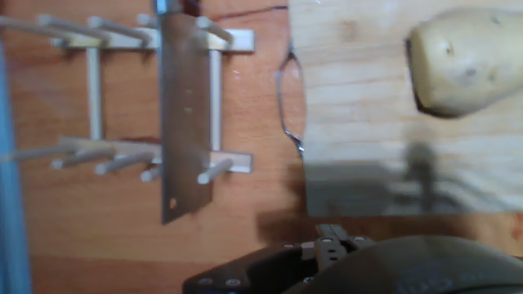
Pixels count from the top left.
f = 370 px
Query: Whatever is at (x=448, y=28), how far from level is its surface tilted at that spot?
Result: 45°
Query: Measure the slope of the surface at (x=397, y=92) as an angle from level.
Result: 1°
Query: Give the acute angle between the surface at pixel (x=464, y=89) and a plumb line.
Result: 76°
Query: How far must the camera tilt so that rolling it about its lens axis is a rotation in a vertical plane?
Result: 81°
